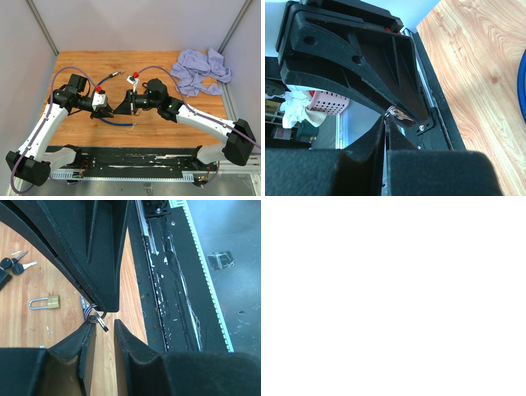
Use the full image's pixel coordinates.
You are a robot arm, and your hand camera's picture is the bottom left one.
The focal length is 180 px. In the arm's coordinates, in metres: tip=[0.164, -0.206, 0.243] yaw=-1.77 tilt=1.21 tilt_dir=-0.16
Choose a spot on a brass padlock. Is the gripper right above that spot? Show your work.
Brass padlock: at (46, 302)
Spot straight below the gripper: (104, 321)
Offset right in the image: about -0.161 m
Offset up in the image: about 0.093 m
Image right, in the arm's axes = (cos(yaw), sin(yaw)) = (cos(-1.77), sin(-1.77)) = (-0.198, -0.980)
Image up, in the arm's axes = (-sin(yaw), cos(yaw)) = (0.980, -0.198)
Move = offset right * image right + offset up * image up = -0.161 * (-0.198, -0.980) + 0.093 * (0.980, -0.198) = (0.123, 0.139) m
Goal = tip + move = (0.164, -0.206) + (0.123, 0.139) = (0.287, -0.067) m
Distance to move = sqrt(0.123^2 + 0.139^2) = 0.186 m
Lined up (within 0.02 m)? 0.186 >= 0.02, so no
